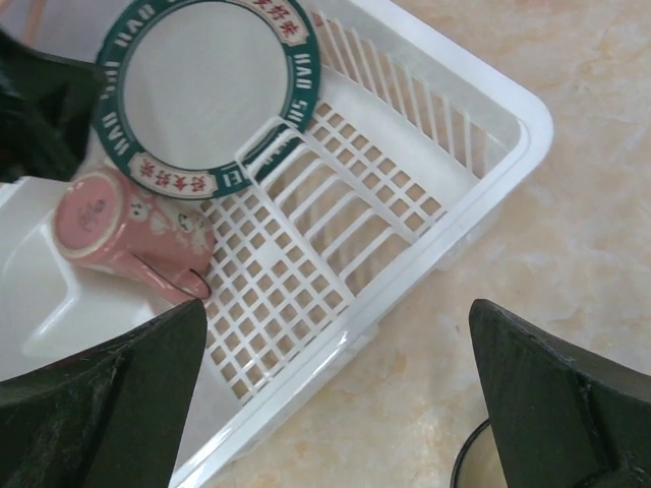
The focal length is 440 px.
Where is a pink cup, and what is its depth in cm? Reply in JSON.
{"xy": [128, 234], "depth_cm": 34.9}
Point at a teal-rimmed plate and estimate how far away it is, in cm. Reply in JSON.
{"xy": [210, 61], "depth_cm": 36.1}
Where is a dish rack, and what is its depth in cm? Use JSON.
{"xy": [425, 139], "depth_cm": 39.2}
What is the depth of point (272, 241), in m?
0.43
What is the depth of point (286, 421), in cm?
39.0
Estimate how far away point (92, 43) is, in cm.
62.0
